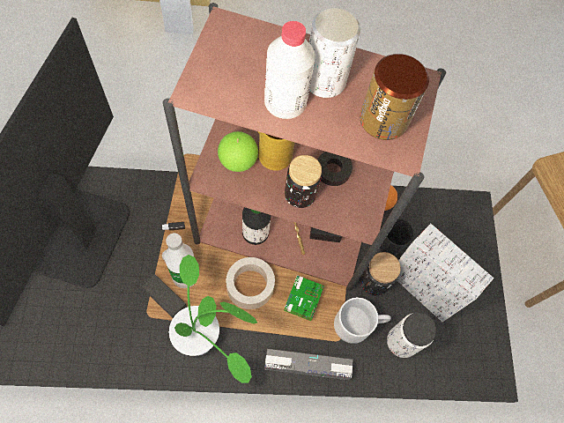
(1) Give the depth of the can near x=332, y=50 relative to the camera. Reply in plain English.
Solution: Estimated at 732 mm.
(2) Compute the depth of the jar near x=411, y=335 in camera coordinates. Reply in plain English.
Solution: Somewhere near 1123 mm.
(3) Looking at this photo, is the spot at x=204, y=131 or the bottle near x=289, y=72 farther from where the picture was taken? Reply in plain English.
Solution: The spot at x=204, y=131, it's more distant.
